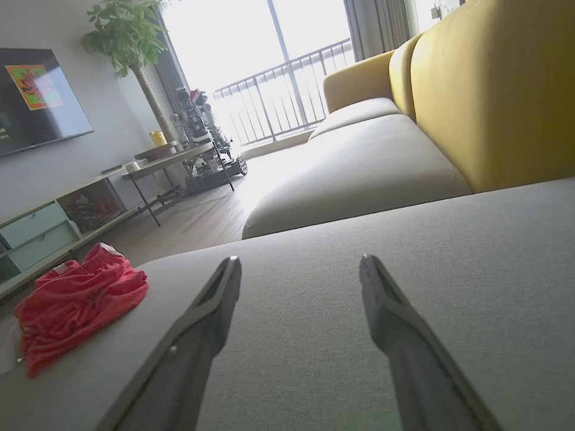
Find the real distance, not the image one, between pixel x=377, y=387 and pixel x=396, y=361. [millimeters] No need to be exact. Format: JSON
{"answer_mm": 179}
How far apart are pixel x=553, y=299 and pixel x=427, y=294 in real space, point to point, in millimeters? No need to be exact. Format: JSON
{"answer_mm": 97}
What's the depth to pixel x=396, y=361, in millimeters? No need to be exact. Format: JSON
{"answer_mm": 72}
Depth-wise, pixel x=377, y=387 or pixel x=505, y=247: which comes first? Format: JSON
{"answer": "pixel x=377, y=387"}
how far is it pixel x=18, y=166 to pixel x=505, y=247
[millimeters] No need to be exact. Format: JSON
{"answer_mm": 2856}
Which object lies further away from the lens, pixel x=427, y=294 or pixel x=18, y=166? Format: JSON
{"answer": "pixel x=18, y=166"}
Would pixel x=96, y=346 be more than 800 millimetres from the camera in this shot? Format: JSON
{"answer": false}
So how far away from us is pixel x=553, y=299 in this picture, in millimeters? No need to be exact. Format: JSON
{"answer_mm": 231}
